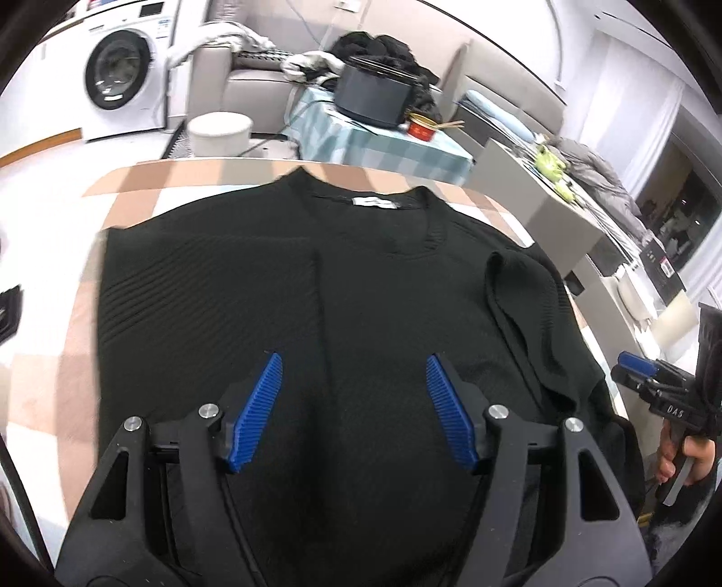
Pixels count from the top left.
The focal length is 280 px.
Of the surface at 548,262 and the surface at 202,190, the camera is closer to the surface at 202,190.
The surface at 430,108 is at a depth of one thousand one hundred ninety-four millimetres.
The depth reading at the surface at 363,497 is one hundred thirty-four millimetres.
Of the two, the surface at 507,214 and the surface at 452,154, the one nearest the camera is the surface at 507,214.
